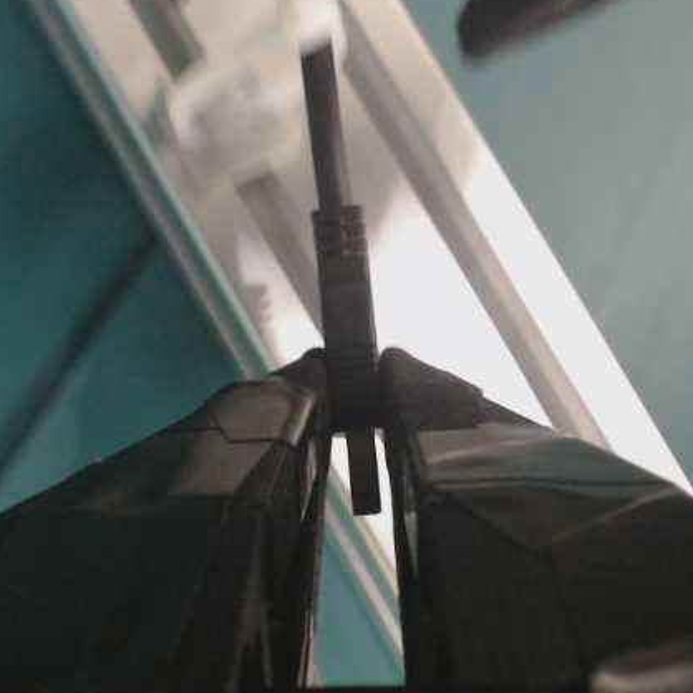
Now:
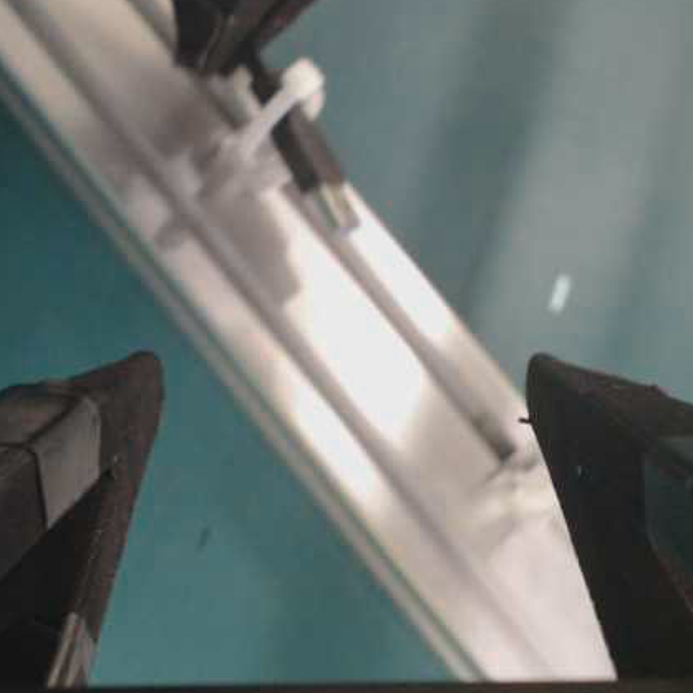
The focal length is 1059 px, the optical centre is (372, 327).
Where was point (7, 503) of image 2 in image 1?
on the gripper
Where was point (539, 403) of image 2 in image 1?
on the gripper
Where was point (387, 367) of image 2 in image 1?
out of view
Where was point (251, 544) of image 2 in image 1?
out of view
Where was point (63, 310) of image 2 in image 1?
out of view
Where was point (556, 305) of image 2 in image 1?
out of view
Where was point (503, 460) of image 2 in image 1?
out of view
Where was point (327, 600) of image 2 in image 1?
out of view
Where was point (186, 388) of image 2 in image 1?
out of view
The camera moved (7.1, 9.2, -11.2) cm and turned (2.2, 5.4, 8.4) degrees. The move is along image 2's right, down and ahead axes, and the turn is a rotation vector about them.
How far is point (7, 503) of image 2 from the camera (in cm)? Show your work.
In image 1: it moves with the camera, so can't triangulate
Depth by eye: about 10.0 cm
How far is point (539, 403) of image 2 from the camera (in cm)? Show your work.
In image 1: it moves with the camera, so can't triangulate
Depth by eye: about 15.7 cm
